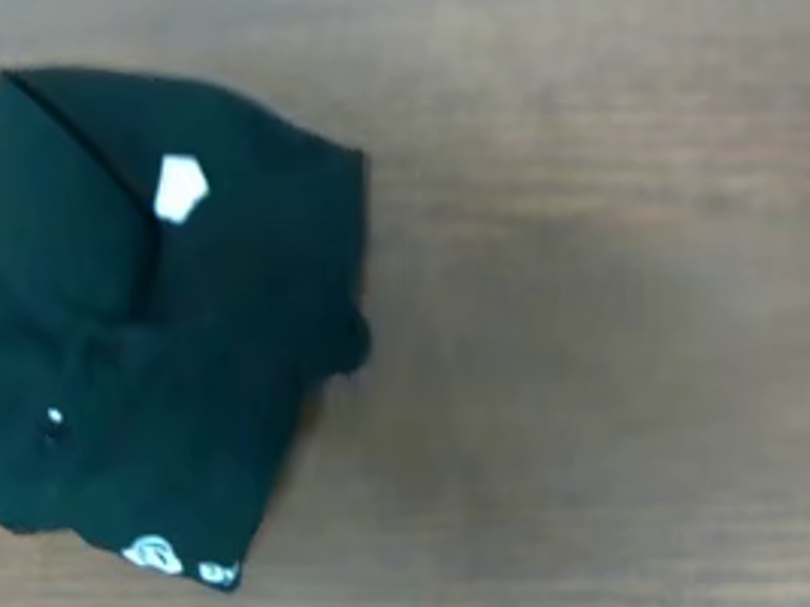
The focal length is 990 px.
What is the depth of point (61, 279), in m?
0.403
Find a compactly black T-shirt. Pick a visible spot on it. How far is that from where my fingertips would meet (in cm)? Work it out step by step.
Where the fingertips would meet: pixel (416, 604), depth ≈ 9.5 cm
Compactly black T-shirt: pixel (113, 336), depth ≈ 39.4 cm
Forward = object depth − fingertip depth = 39.4 − 9.5 = 29.9 cm
Right of the fingertips ≈ -12.5 cm
Down from the fingertips ≈ -0.2 cm
Distance = √(forward² + right² + down²) = √(29.9² + (-12.5)² + (-0.2)²) = 32.4 cm
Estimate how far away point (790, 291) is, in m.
0.442
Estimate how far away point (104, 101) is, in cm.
44.5
